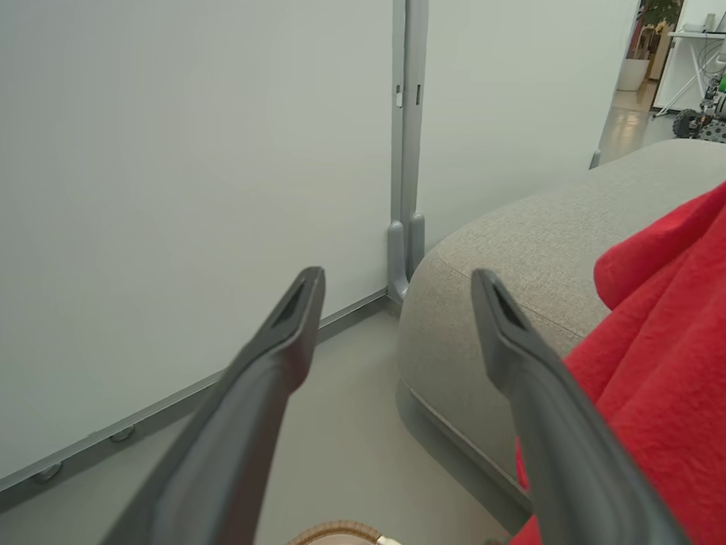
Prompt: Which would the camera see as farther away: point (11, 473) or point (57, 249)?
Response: Point (11, 473).

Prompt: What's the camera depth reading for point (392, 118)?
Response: ~65.4 centimeters.

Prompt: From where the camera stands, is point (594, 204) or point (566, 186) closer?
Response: Point (594, 204).

